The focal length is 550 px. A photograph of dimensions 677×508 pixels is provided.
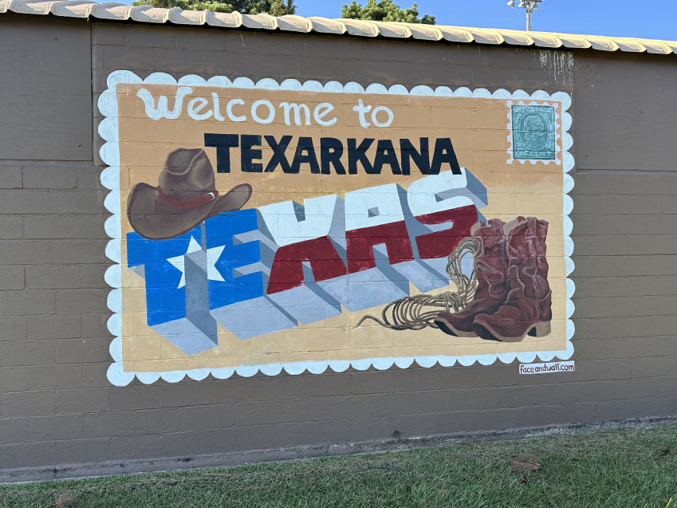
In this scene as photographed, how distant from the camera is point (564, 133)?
4879 millimetres

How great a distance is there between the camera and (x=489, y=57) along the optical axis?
15.7 ft

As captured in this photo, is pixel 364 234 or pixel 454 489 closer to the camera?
pixel 454 489

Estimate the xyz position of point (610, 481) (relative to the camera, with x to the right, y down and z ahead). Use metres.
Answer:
(1.83, 1.53, 3.74)

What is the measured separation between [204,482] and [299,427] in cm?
87

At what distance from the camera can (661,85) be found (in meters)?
5.07

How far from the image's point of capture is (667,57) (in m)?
5.06

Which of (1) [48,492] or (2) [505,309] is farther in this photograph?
(2) [505,309]

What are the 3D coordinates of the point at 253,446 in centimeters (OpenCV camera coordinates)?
(-67, 153, 436)

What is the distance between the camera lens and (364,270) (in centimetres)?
454

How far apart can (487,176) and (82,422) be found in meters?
3.80

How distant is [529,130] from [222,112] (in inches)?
103

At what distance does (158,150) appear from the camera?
4267mm

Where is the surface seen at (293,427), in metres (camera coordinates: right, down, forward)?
(-0.36, 1.40, 4.42)

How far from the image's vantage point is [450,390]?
466cm

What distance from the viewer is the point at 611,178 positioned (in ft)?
16.2

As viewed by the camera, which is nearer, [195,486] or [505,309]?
[195,486]

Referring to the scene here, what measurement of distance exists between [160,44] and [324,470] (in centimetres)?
348

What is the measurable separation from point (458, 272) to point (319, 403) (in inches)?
62.6

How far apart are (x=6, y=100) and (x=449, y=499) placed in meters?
4.22

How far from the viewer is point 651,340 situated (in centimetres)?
498
